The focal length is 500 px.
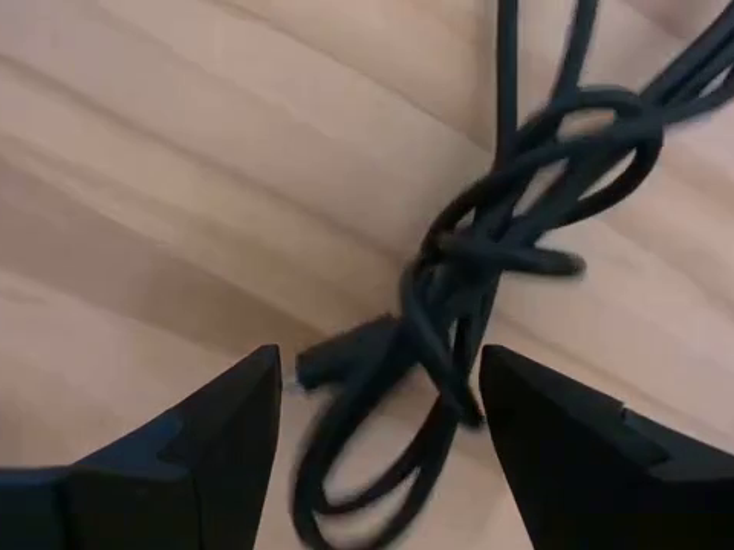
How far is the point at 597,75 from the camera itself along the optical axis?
0.443ft

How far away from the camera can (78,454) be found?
0.426 ft

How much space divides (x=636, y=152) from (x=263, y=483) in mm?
112

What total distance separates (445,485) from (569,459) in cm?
7.3

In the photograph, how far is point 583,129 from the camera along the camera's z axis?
134 mm

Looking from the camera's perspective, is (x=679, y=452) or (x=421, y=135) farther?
(x=421, y=135)

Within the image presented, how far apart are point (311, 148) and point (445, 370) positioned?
0.215 feet

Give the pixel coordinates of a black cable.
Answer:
[516, 255]

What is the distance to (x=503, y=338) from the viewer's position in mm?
139

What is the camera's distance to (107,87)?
0.402ft

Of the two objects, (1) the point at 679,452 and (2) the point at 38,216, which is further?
(2) the point at 38,216

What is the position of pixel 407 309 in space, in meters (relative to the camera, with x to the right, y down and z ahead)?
(0.009, 0.008, 0.118)

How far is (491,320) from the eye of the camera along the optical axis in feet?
0.453

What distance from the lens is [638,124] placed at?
11.7 cm

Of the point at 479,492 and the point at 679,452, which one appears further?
the point at 479,492

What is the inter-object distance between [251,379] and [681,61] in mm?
125

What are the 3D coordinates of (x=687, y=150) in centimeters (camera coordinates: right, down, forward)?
(8.7, -3.4, 13.9)

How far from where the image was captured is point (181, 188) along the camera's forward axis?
0.126m
